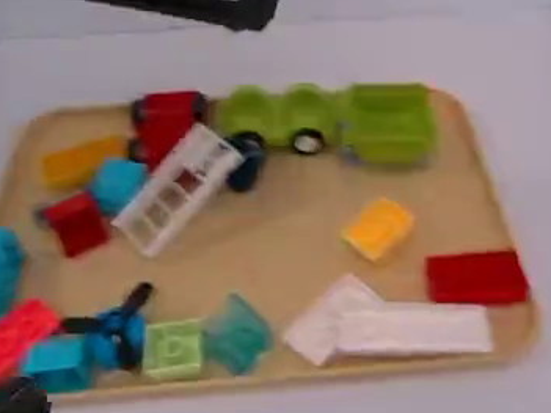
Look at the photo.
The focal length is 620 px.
the red block near [476, 278] grasp width - 1.4 inches.
the red block near [476, 278] len - 2.6 inches.
depth to the red block near [476, 278] - 16.1 inches.
camera depth of the small yellow block near [380, 228] - 17.3 inches.
